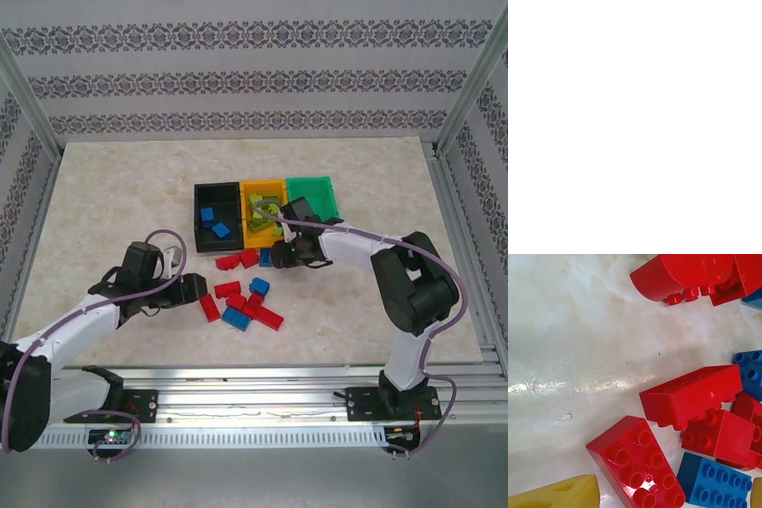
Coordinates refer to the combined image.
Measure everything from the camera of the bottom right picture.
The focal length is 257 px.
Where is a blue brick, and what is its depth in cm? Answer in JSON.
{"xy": [715, 483], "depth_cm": 18.2}
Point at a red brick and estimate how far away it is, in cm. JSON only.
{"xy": [637, 472], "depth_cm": 13.9}
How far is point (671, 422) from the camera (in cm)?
14.7
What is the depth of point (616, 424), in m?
0.151
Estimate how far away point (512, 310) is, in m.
0.118
